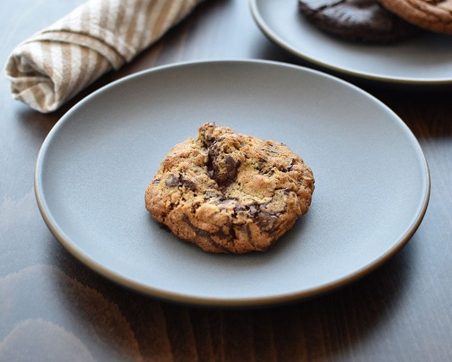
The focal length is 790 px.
[INFO] the cookie at pixel (x=229, y=190) distance to camera: 40cm
[INFO] the cookie at pixel (x=229, y=190) grasp width: 9cm
